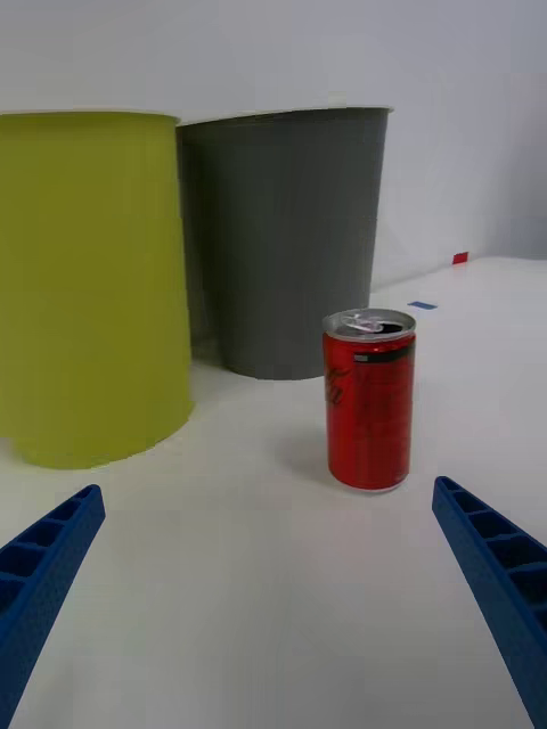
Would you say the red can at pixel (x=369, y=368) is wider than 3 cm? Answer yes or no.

Yes.

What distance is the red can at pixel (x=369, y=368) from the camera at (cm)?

Roughly 24.1 cm.

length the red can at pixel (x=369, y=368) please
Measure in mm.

Roughly 110 mm.

